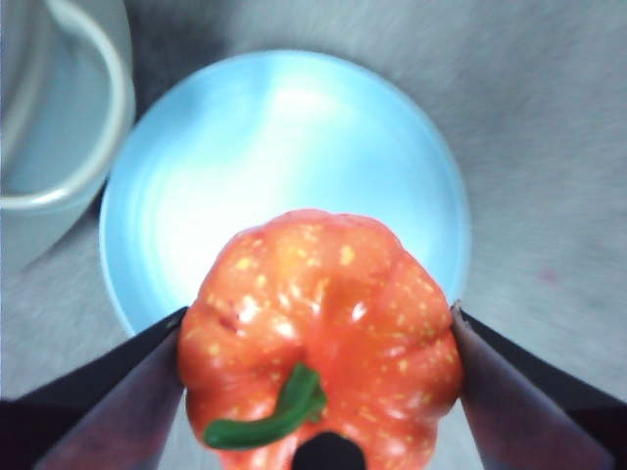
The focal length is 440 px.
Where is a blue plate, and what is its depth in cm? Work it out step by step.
Pixel: (266, 134)
Endpoints: (104, 202), (455, 166)
Size in the image = sqrt((455 - 104)^2 + (202 - 166)^2) = 353 px
True size: about 19.4 cm
Distance from the camera = focal length * true size / size in the image = 440 * 19.4 / 353 = 24.2 cm
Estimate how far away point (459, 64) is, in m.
0.276
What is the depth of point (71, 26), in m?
0.144
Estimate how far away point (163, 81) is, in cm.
25.9
